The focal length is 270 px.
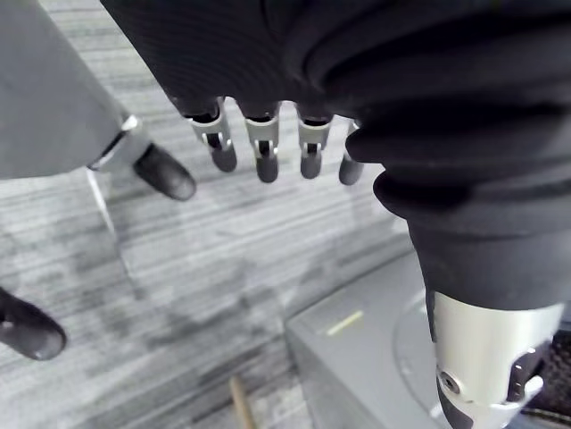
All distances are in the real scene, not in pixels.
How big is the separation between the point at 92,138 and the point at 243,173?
0.400 metres

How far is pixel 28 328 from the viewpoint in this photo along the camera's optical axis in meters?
0.443

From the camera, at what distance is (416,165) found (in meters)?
0.060

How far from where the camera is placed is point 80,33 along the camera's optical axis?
0.465 m

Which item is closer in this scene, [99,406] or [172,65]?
[172,65]

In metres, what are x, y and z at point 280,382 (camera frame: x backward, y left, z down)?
(-0.689, 0.034, 0.404)

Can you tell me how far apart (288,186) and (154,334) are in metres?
0.430

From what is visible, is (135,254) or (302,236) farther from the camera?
(302,236)

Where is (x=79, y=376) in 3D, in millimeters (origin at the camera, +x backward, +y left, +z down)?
(-503, 399, 285)

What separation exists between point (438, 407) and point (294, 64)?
44.4cm

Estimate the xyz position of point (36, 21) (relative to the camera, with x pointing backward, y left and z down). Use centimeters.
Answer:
(-13.8, 13.5, -10.6)

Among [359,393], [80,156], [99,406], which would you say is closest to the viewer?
[80,156]

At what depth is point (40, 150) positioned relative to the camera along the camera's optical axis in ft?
0.587

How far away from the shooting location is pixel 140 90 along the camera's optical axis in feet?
1.676

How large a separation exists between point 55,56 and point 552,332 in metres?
0.249

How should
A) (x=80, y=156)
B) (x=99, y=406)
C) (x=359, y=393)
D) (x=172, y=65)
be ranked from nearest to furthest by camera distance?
(x=172, y=65) < (x=80, y=156) < (x=359, y=393) < (x=99, y=406)

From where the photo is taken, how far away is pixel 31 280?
46.3 centimetres

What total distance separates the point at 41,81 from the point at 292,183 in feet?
1.735

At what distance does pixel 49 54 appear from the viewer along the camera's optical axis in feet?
0.495

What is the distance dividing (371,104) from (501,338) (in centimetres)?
5.9

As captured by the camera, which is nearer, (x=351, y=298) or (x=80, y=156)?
(x=80, y=156)

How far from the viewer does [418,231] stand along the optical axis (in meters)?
0.071

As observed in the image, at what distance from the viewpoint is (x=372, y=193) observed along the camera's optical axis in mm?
774
